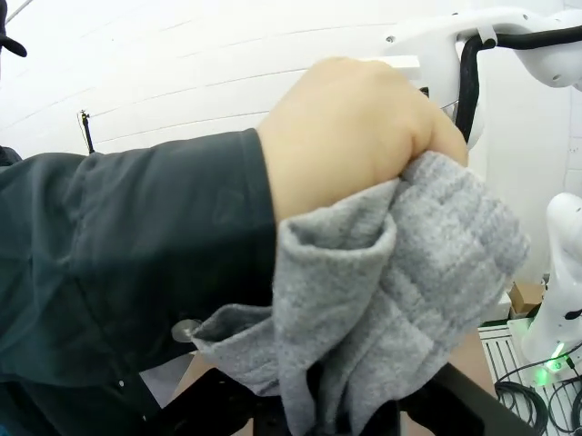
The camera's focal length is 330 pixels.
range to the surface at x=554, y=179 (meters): 1.38
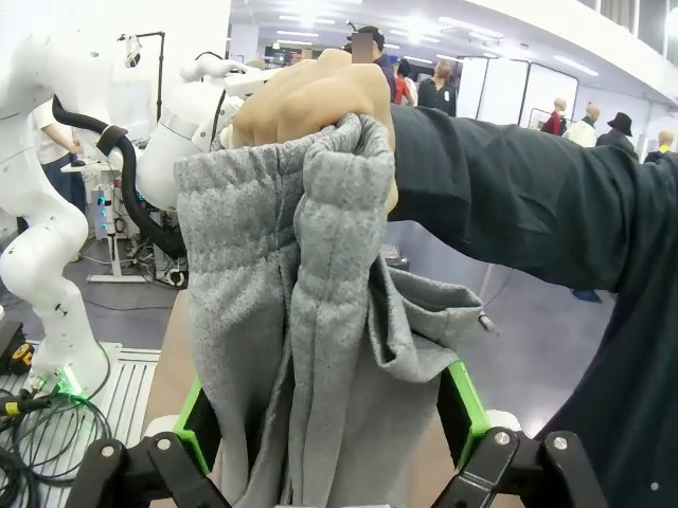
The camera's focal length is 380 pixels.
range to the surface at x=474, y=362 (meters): 2.09
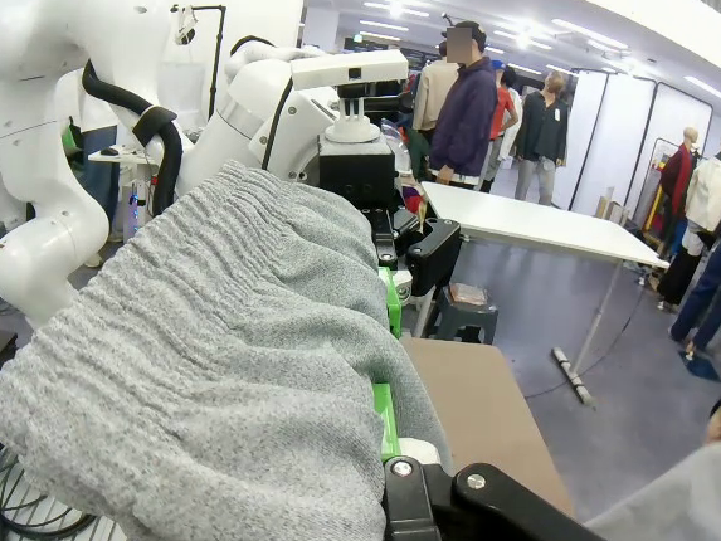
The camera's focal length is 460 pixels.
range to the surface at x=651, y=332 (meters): 2.99
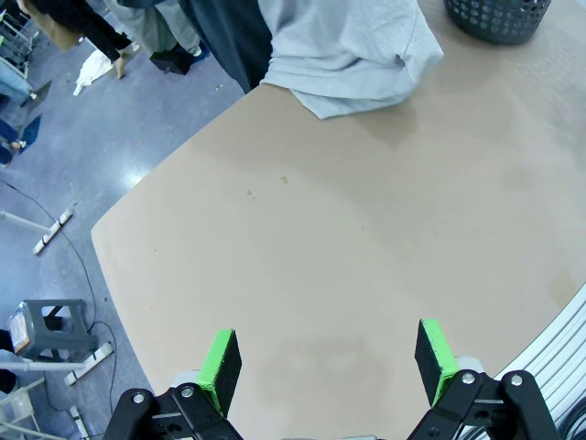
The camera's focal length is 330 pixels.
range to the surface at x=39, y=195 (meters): 2.01
